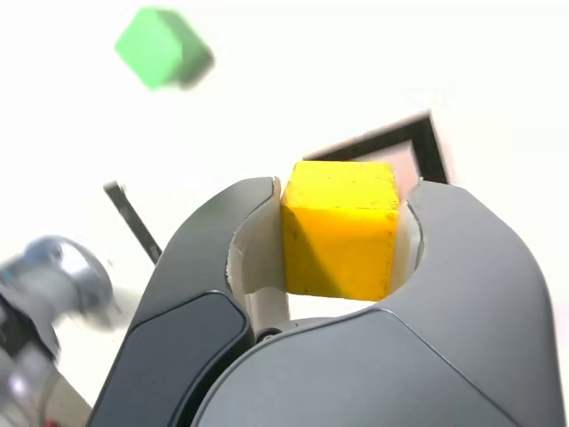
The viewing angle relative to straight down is 31 degrees.
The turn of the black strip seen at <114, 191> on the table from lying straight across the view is 64 degrees.
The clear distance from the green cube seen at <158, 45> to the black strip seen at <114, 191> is 124 millimetres.
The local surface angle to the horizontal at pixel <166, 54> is 2 degrees.
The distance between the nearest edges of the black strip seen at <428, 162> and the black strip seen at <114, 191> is 178 millimetres.
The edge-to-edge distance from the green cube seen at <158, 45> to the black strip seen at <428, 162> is 98 millimetres.
